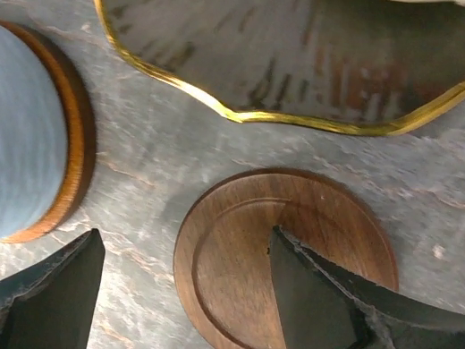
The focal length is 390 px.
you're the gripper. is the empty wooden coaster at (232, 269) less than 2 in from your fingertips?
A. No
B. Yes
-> B.
